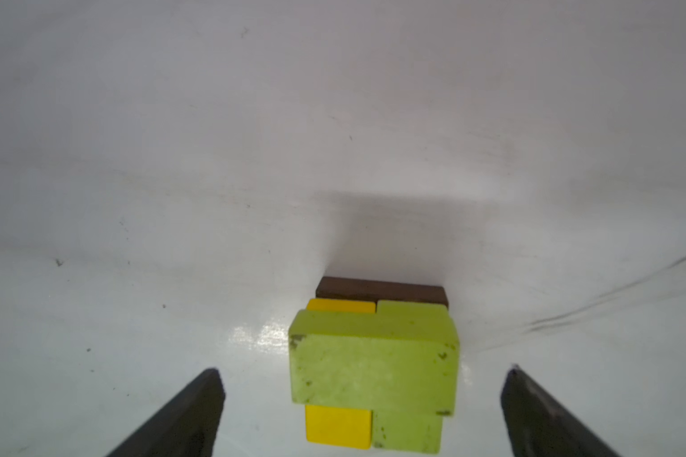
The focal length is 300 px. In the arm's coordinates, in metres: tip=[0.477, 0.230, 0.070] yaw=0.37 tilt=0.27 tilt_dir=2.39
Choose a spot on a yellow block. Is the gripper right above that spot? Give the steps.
Yellow block: at (333, 425)
Going straight down, the gripper lands at: (361, 356)
Gap right in the picture ≈ -0.015 m
Gap up in the picture ≈ -0.046 m
Picture right, in the arm's axes = (cos(yaw), sin(yaw)) = (cos(0.37), sin(0.37)) = (0.932, 0.362)
Picture up, in the arm's axes = (-sin(yaw), cos(yaw)) = (-0.362, 0.932)
Move = gap right * picture right + gap up * picture up = -0.015 * (0.932, 0.362) + (-0.046) * (-0.362, 0.932) = (0.003, -0.048) m
Goal = tip + move = (0.477, 0.230) + (0.003, -0.048) = (0.480, 0.182) m
Length of the move = sqrt(0.003^2 + (-0.048)^2) = 0.048 m
Lined up (within 0.02 m)? 0.048 >= 0.02, so no
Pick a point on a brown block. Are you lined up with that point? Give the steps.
Brown block: at (333, 288)
Going straight down, the gripper lands at: (361, 356)
Gap right in the picture ≈ -0.017 m
Gap up in the picture ≈ 0.009 m
Picture right, in the arm's axes = (cos(yaw), sin(yaw)) = (cos(0.37), sin(0.37)) = (0.932, 0.362)
Picture up, in the arm's axes = (-sin(yaw), cos(yaw)) = (-0.362, 0.932)
Move = gap right * picture right + gap up * picture up = -0.017 * (0.932, 0.362) + 0.009 * (-0.362, 0.932) = (-0.019, 0.002) m
Goal = tip + move = (0.477, 0.230) + (-0.019, 0.002) = (0.458, 0.232) m
Length of the move = sqrt((-0.019)^2 + 0.002^2) = 0.019 m
Lined up (within 0.02 m)? 0.019 < 0.02, so yes
